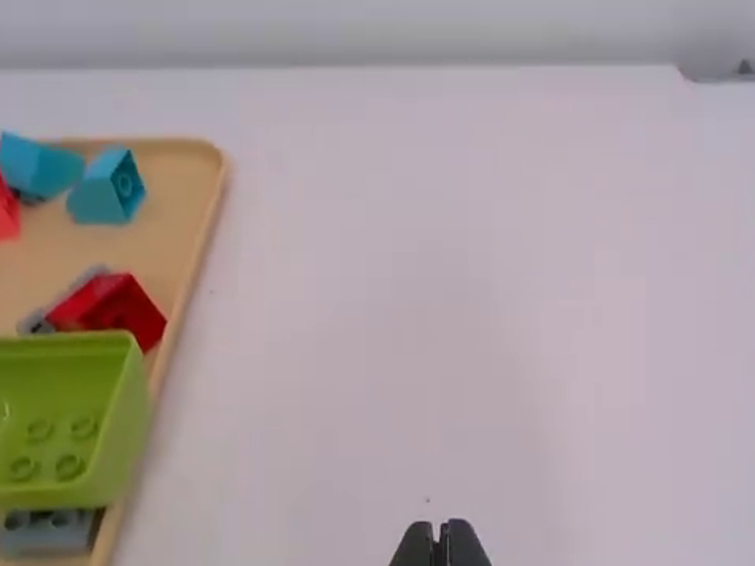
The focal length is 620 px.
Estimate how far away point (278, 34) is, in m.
0.488
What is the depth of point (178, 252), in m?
0.332
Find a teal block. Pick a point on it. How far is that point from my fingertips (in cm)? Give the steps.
Where the fingertips would meet: pixel (433, 555), depth ~ 9.5 cm
Teal block: pixel (108, 197), depth ~ 33.4 cm
Ahead = object depth - fingertip depth = 33.4 - 9.5 = 23.9 cm
Right of the fingertips ~ -17.5 cm
Down from the fingertips ~ -10.7 cm
Distance = sqrt(ahead**2 + right**2 + down**2) = sqrt(23.9**2 + (-17.5)**2 + (-10.7)**2) = 31.5 cm
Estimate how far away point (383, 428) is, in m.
0.261
